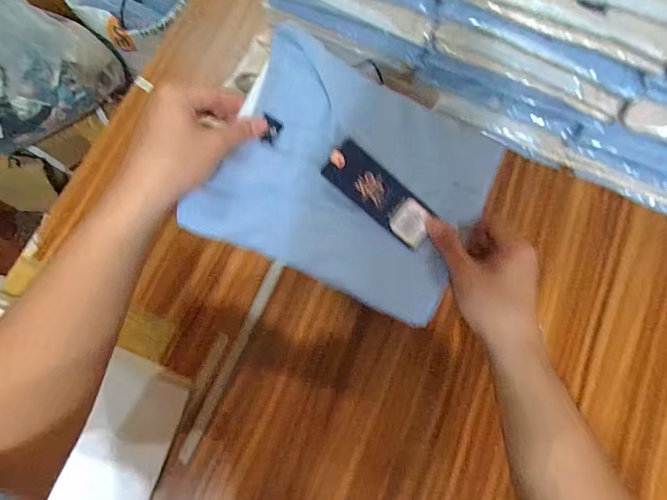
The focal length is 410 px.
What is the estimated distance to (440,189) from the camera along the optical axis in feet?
1.326

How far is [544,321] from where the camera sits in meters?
0.515

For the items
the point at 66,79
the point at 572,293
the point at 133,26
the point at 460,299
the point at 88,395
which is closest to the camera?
the point at 88,395

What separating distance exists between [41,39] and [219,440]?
1067mm

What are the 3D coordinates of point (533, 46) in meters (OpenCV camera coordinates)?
(0.203, -0.207, 0.417)

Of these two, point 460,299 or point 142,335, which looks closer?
point 460,299

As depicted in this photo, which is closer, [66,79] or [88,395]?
[88,395]

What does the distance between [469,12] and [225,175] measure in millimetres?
291

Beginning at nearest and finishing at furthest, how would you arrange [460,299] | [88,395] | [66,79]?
[88,395] < [460,299] < [66,79]

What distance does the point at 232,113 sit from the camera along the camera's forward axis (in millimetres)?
392

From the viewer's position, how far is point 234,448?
1.539 ft

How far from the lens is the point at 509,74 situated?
0.457m

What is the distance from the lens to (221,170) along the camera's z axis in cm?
37.7

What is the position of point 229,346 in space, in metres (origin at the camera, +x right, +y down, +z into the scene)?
(-0.126, 0.117, 0.495)

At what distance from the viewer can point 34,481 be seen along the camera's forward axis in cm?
29.0

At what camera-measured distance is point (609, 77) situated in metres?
0.406

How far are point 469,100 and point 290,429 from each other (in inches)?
17.65

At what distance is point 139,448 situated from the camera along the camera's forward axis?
450 mm

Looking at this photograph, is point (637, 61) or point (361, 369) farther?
point (361, 369)

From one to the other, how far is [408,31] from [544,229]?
0.302 m

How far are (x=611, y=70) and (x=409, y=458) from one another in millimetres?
457

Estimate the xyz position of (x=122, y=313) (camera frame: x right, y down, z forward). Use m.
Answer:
(-0.171, 0.052, 0.333)

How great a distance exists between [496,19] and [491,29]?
1.4 cm
